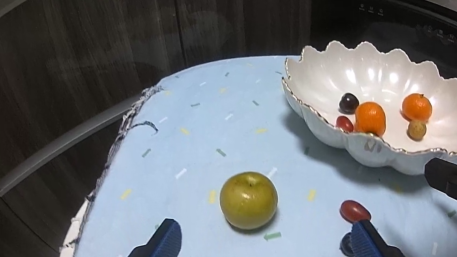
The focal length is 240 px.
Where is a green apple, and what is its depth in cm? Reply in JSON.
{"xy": [248, 196], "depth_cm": 18.1}
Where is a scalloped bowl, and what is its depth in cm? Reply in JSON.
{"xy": [315, 82], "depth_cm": 34.4}
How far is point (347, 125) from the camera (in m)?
0.275
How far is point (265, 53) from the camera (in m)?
0.676
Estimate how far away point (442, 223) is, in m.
0.190
